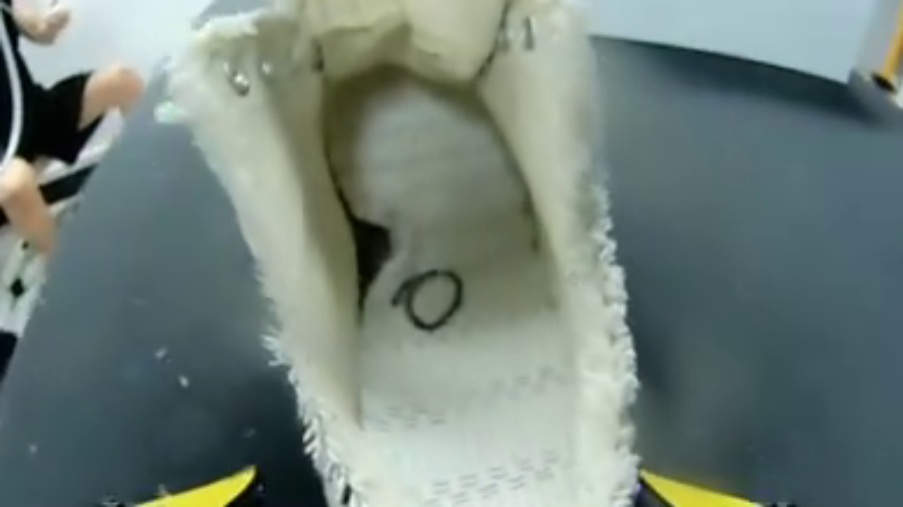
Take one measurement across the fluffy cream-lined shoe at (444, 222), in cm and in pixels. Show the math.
Physical span ~ 7.5 cm
Edges: (266, 293), (600, 162)
Span in the image = sqrt((600 - 266)**2 + (293 - 162)**2) = 359 px
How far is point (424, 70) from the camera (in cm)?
17.0
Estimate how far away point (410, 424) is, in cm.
13.0
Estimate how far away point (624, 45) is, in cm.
31.2
